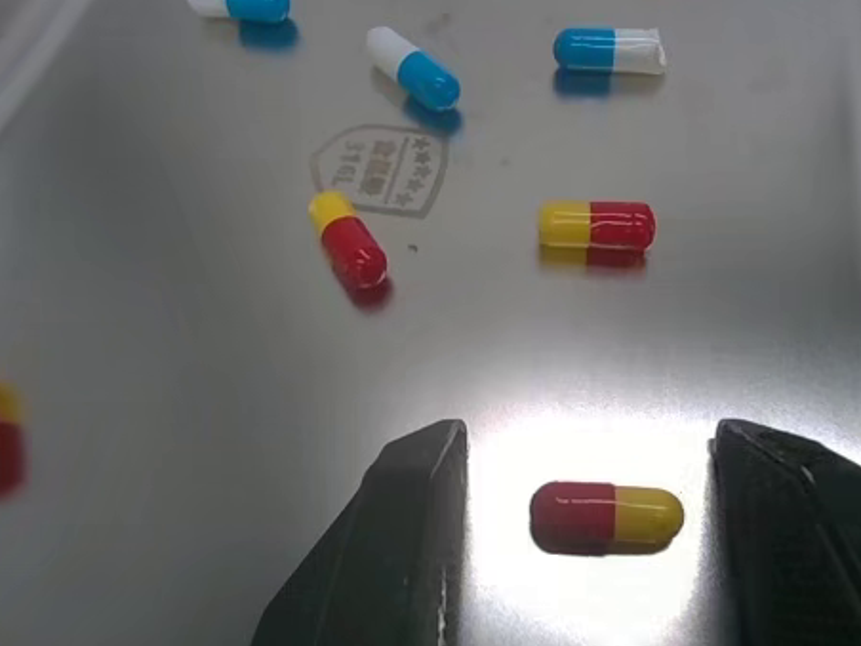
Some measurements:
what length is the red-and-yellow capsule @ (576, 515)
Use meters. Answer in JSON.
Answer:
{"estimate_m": 0.020}
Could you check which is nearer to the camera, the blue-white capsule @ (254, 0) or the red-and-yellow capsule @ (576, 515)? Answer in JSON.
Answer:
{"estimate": "red-and-yellow capsule"}
